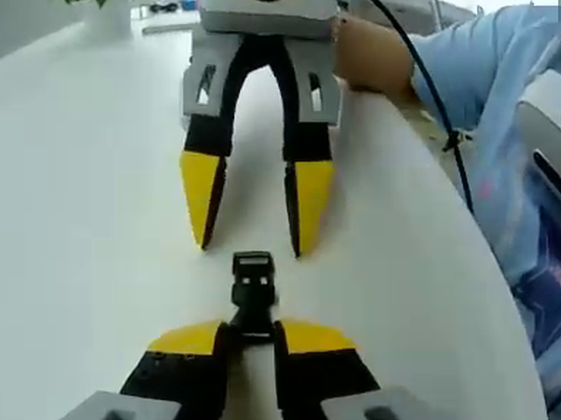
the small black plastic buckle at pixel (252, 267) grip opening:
2.1 cm.
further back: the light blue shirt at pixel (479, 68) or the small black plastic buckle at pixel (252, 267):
The light blue shirt.
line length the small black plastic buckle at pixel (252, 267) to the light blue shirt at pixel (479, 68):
31.4 cm.
